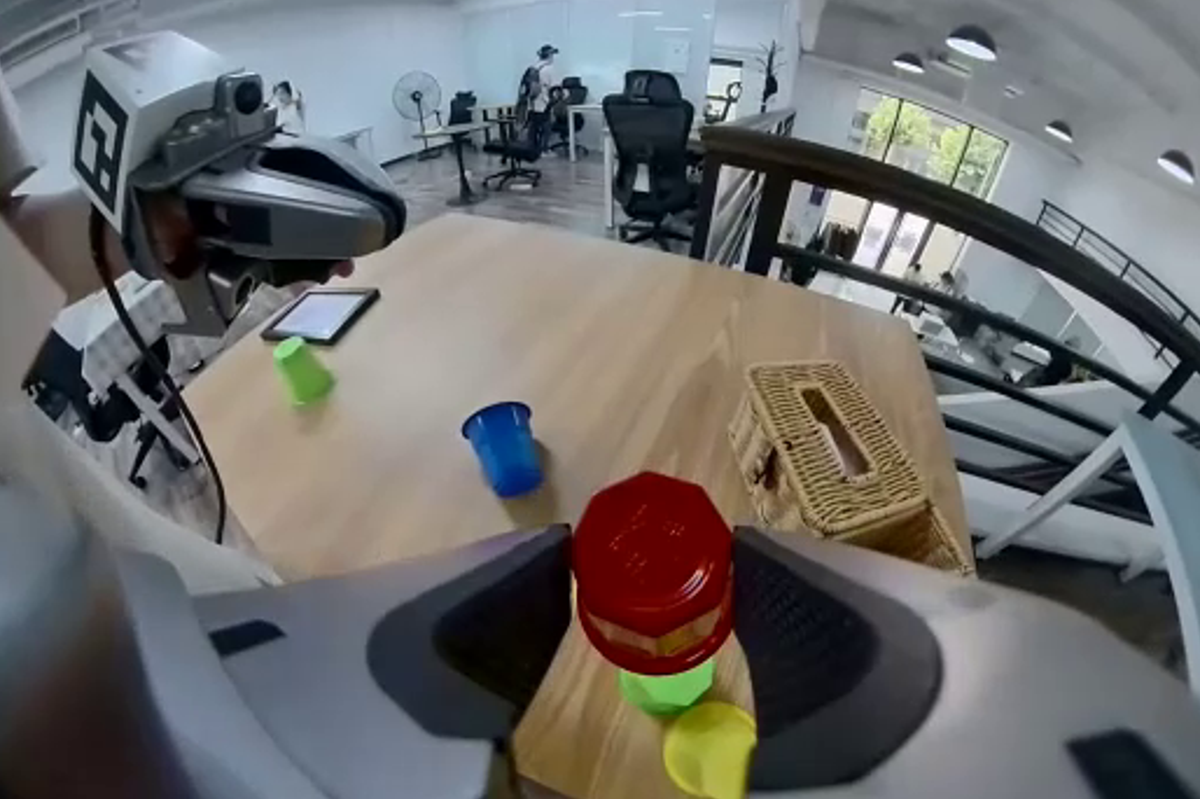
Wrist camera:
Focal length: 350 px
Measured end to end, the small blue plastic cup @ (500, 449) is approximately 9.4 centimeters.
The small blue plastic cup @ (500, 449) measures 5.9 centimeters across.
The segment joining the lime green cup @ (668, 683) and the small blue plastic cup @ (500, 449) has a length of 23.9 centimeters.
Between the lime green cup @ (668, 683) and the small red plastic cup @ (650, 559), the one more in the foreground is the small red plastic cup.
